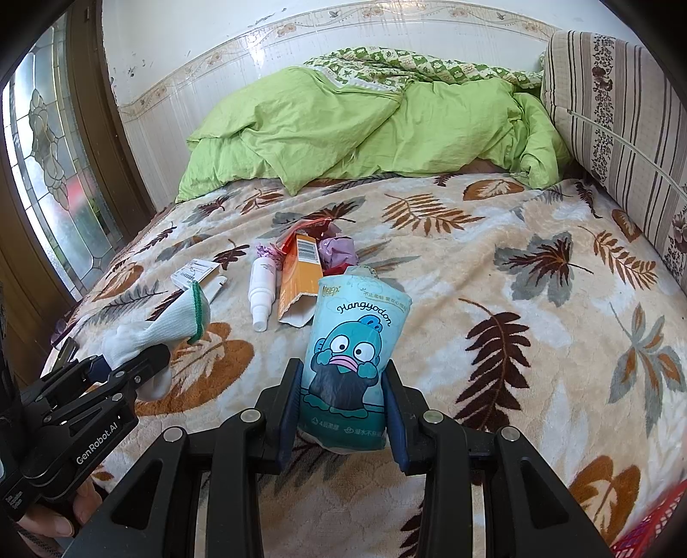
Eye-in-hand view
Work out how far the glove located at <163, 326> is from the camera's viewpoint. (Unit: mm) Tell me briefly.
Roughly 146 millimeters from the viewpoint.
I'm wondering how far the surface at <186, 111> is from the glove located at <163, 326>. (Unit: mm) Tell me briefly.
Approximately 1123 millimeters.
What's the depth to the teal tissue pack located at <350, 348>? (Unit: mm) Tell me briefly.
Roughly 103 millimeters from the viewpoint.
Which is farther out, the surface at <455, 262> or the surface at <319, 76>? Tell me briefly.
the surface at <319, 76>
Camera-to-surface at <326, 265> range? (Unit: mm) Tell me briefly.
Roughly 281 millimeters.
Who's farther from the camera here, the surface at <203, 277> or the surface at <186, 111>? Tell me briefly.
The surface at <186, 111> sits farther back.
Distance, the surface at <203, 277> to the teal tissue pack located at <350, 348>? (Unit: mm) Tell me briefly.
About 260 millimeters apart.
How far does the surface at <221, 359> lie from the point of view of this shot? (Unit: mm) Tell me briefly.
Depth: 230 millimeters.
